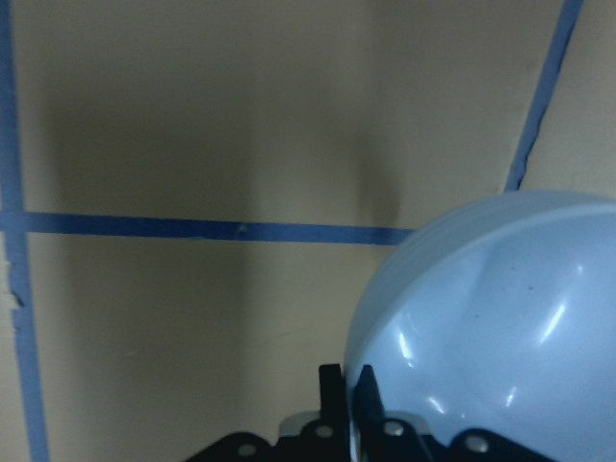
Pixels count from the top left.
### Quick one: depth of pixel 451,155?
The depth is 8.8 inches.

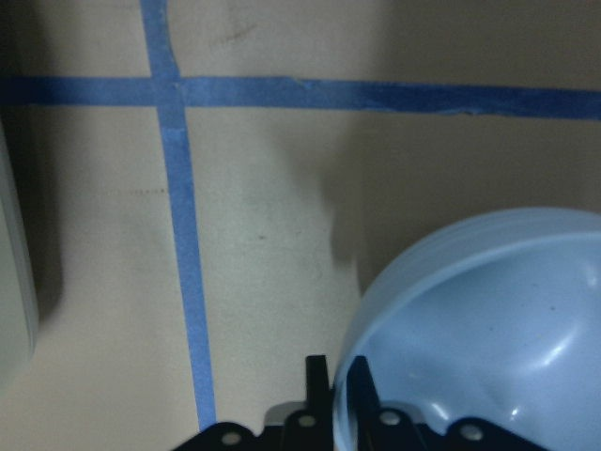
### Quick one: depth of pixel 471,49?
The depth is 5.6 inches.

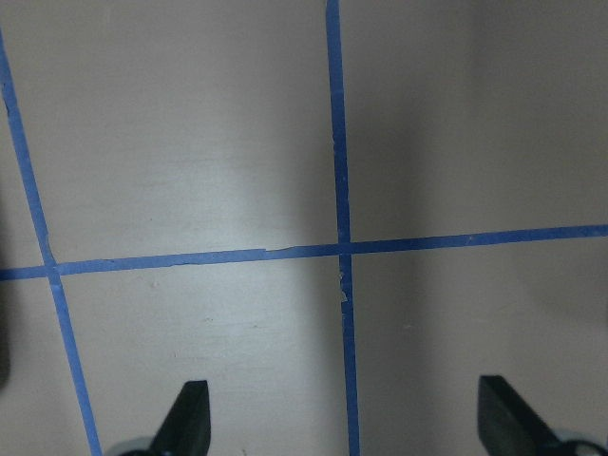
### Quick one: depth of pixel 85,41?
The depth is 12.4 inches.

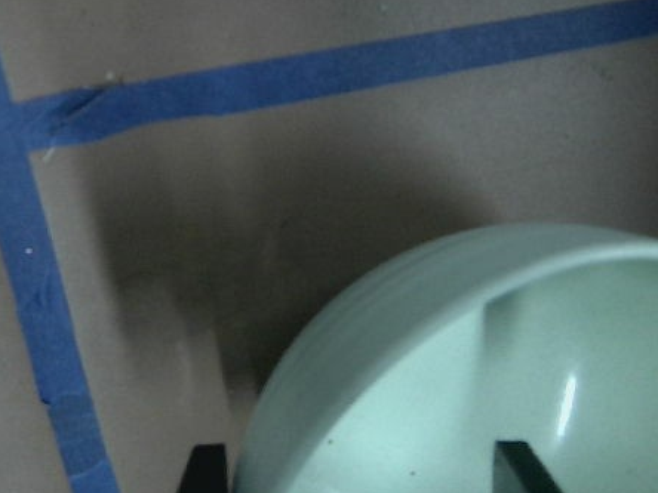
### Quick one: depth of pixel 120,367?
The depth is 6.3 inches.

